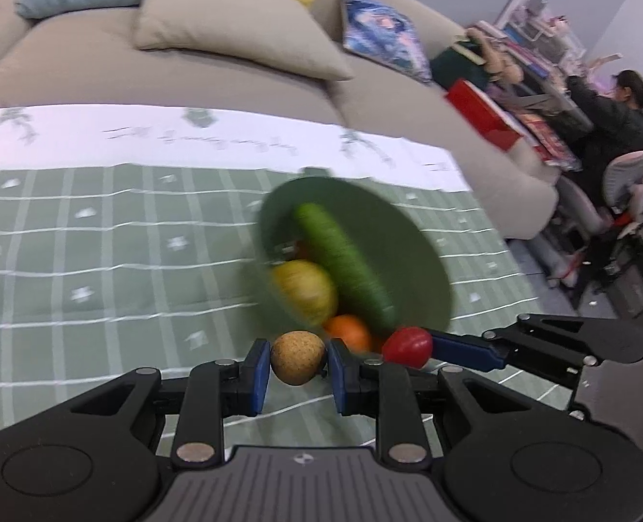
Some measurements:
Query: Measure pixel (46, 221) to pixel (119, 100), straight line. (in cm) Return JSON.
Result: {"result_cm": 26.3}
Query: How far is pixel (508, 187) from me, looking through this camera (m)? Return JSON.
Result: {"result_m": 1.003}
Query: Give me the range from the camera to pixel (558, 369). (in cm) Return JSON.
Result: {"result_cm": 15.0}
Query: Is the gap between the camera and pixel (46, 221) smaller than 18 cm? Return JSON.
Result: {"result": false}
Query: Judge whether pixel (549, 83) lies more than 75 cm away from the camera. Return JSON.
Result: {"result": true}
